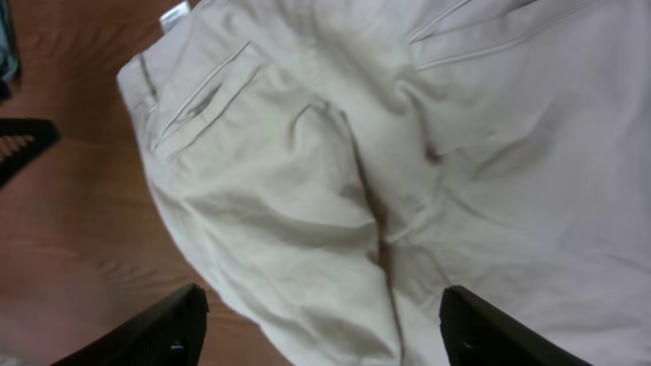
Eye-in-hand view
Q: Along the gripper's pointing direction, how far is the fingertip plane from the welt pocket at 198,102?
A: 25.9 cm
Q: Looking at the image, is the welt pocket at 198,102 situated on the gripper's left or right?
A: left
